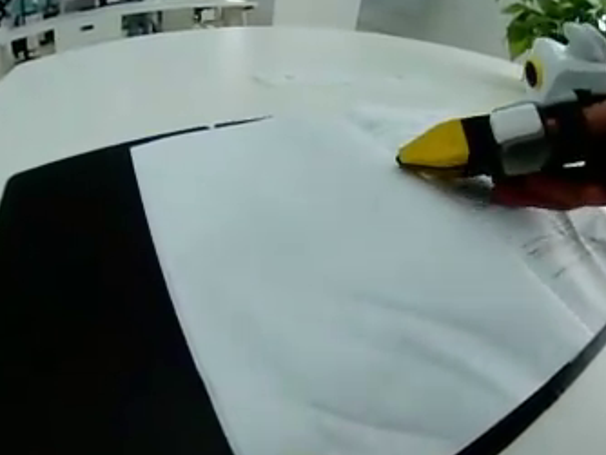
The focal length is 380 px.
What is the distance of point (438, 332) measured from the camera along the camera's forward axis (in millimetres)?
160

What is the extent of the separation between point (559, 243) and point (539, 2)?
0.826m

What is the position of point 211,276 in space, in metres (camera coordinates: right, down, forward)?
(-0.044, 0.023, 0.179)

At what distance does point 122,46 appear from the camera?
71.3cm

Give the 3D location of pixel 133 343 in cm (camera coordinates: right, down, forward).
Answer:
(-7.2, 4.7, 14.5)

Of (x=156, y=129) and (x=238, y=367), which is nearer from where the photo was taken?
(x=238, y=367)

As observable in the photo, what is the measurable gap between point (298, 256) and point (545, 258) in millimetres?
158

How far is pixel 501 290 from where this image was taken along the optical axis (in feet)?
0.602

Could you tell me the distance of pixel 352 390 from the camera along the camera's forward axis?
13.5cm

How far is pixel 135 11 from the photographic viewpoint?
1.828 m

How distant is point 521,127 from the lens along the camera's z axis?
201 mm

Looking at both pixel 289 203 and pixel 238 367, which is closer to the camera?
pixel 238 367

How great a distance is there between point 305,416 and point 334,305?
5.6 centimetres

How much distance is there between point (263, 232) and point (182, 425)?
0.113 metres

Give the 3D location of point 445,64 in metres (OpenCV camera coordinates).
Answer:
(0.330, -0.400, 0.811)

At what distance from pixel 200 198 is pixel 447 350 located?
166 mm

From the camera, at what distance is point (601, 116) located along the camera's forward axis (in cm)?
18.5

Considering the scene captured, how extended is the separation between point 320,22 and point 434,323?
3.009 m

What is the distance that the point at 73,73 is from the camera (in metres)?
0.534

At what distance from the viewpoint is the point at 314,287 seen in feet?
0.583

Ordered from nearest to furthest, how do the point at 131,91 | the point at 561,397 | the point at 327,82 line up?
1. the point at 561,397
2. the point at 131,91
3. the point at 327,82

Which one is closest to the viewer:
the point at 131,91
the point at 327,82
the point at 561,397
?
the point at 561,397

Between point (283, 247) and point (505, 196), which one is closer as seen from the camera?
point (283, 247)
